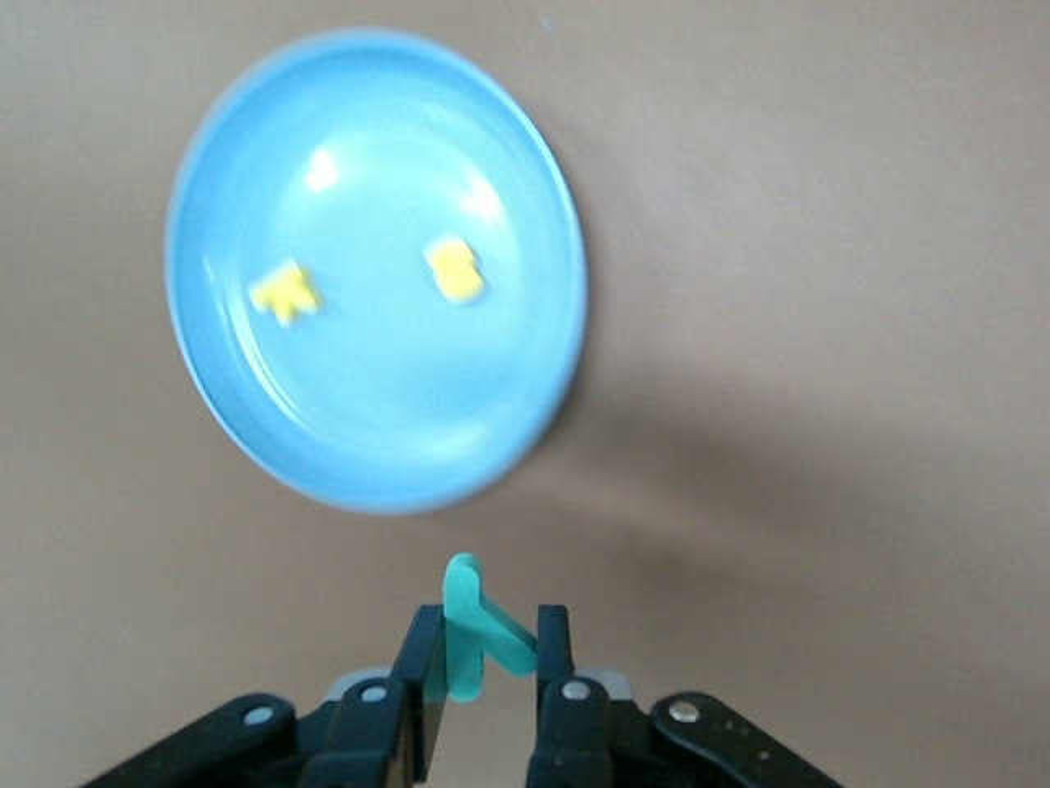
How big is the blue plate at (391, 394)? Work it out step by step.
Actual size ≈ 20.0 cm
Edges: (317, 38), (434, 506)
Size in pixels = sqrt((434 - 317)^2 + (506 - 38)^2) = 482 px
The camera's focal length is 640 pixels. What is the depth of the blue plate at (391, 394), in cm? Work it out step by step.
Distance = focal length * actual size / size in pixels = 640 * 20.0 / 482 = 26.6 cm
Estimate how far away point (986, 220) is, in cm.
22.9
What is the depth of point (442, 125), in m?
0.26
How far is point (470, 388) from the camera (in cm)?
27.8
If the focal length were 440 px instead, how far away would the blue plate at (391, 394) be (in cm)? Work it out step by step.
Distance = focal length * actual size / size in pixels = 440 * 20.0 / 482 = 18.3 cm
